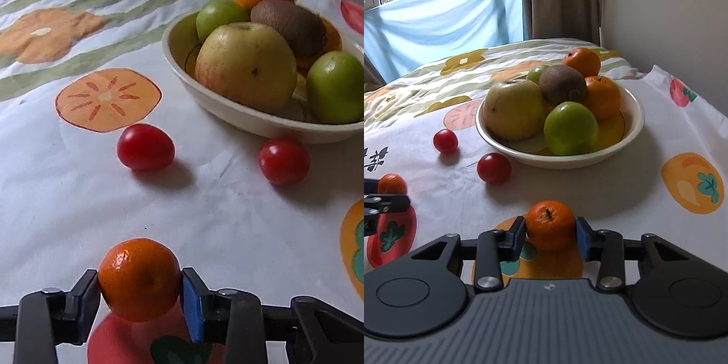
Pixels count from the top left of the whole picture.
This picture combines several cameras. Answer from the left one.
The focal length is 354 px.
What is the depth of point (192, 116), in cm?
25.6
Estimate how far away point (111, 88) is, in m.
0.282
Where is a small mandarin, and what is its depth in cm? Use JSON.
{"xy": [140, 279], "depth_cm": 13.5}
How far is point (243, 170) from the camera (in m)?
0.223
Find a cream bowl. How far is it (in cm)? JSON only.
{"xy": [242, 116], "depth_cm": 21.5}
